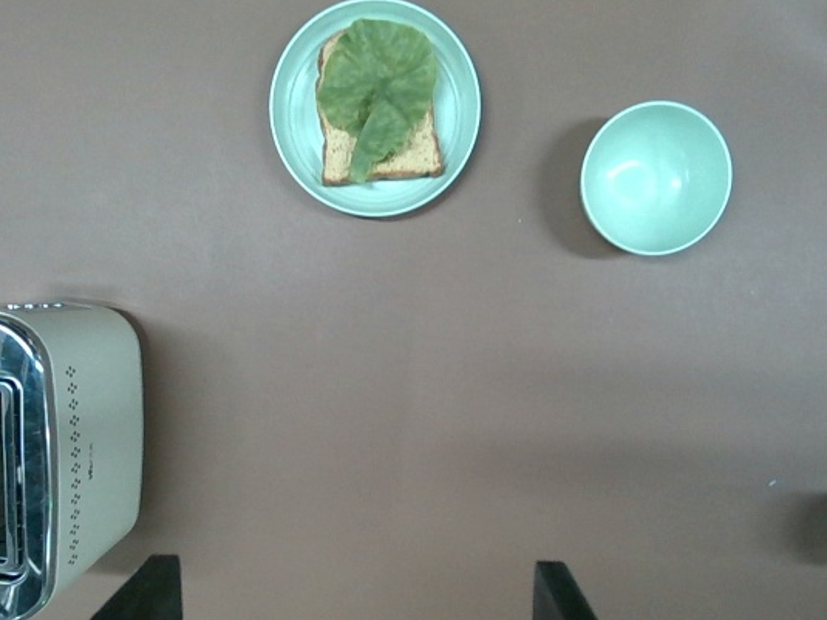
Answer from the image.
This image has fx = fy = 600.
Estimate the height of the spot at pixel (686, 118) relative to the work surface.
47 mm
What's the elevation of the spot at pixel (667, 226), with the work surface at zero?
24 mm
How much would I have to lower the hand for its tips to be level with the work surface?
455 mm
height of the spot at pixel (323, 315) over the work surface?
0 mm
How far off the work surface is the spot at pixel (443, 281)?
0 mm
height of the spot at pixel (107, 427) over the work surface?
93 mm
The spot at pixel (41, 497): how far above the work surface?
175 mm
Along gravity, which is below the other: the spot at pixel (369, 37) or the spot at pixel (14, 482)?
the spot at pixel (369, 37)
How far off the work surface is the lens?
609 mm
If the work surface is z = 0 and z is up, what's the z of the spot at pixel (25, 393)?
178 mm
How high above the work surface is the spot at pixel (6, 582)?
177 mm
